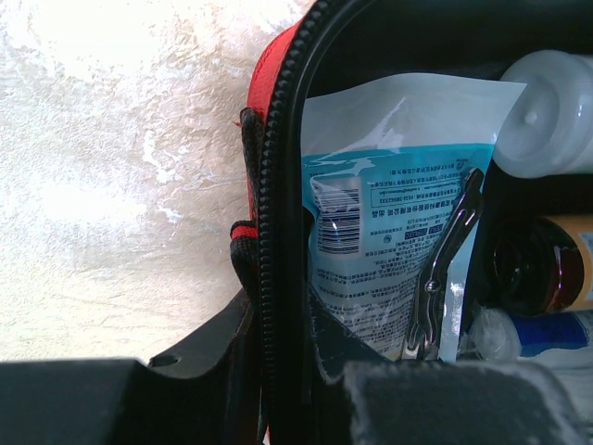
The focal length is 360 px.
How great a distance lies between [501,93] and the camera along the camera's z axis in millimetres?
132

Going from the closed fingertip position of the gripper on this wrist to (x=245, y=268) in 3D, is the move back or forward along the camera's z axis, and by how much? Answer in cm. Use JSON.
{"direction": "back", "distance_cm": 4.3}

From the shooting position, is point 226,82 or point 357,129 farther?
point 226,82

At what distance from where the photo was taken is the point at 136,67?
5.39 inches

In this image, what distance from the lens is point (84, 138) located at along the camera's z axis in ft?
0.46

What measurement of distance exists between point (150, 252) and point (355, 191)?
0.10m

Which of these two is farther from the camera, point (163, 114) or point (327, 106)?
point (163, 114)

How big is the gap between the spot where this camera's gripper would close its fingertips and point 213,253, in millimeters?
42

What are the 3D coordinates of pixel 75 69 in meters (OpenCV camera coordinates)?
(-0.084, -0.058, 0.132)

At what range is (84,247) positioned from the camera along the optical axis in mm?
155

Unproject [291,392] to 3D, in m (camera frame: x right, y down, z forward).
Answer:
(-0.003, 0.046, 0.098)

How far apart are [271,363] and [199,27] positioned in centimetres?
12.4

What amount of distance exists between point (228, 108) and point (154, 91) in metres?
0.03

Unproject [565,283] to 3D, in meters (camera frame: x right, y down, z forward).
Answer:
(0.104, 0.023, 0.141)

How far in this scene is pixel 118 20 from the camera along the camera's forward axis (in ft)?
0.43

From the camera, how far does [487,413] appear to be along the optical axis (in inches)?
1.22

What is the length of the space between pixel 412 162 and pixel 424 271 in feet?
0.15

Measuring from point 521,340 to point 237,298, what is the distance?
5.12 inches

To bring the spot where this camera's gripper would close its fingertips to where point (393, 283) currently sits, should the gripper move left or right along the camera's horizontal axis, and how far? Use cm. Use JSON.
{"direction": "right", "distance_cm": 4.5}

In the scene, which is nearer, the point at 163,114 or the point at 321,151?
the point at 321,151

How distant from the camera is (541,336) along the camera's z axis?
0.16 meters

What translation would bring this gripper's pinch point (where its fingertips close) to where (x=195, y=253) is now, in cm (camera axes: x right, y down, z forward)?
(-4.2, -1.1, 2.0)

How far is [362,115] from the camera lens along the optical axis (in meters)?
0.12

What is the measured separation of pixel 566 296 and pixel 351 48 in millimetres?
127

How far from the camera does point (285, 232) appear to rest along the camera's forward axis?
3.57 inches
